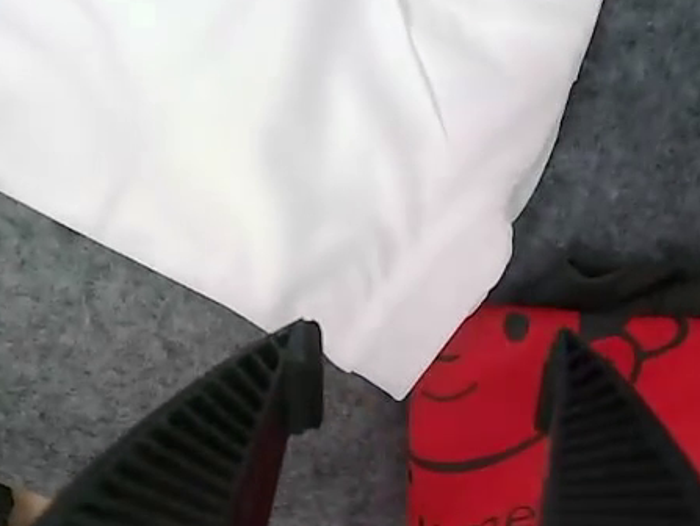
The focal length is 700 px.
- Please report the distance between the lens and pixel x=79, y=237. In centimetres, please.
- 23.6 centimetres
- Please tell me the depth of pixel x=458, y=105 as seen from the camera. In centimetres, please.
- 22.3 centimetres
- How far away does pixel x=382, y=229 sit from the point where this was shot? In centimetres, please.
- 23.7 centimetres
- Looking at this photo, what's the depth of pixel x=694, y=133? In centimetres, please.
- 22.9 centimetres
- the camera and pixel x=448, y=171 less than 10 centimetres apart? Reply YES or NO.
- NO
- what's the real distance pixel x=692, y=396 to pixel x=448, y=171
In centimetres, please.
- 10.5 centimetres
